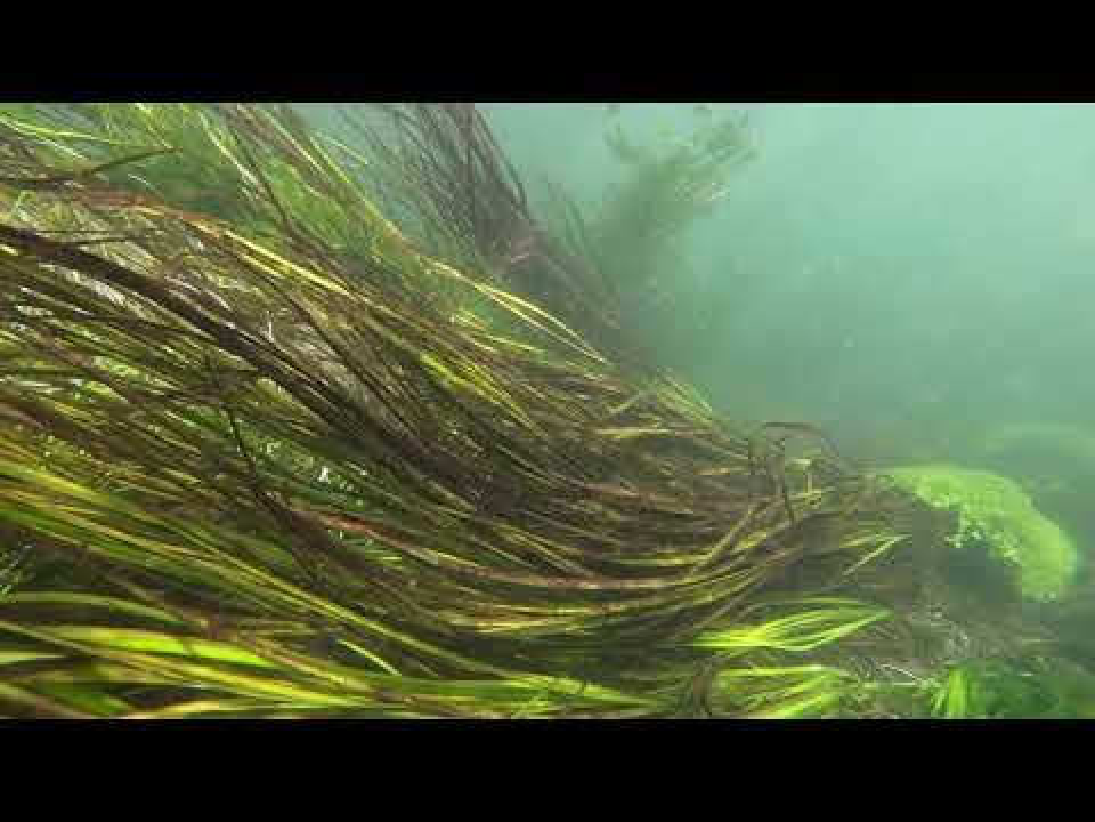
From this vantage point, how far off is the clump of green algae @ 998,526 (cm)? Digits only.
118.3
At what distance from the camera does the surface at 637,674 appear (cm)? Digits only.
66.1
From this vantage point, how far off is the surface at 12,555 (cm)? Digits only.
48.8
